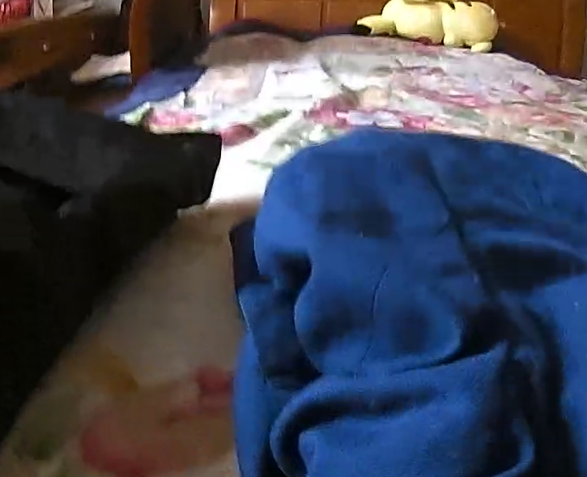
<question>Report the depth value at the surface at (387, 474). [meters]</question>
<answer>0.090 meters</answer>
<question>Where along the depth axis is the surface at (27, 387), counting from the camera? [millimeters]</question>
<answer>206 millimeters</answer>
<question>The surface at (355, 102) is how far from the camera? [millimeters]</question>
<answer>823 millimeters</answer>
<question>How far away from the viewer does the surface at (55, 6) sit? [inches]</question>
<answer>62.6 inches</answer>
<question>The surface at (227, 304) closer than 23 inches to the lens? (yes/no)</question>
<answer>yes</answer>
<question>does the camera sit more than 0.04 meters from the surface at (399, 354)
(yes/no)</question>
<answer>yes</answer>
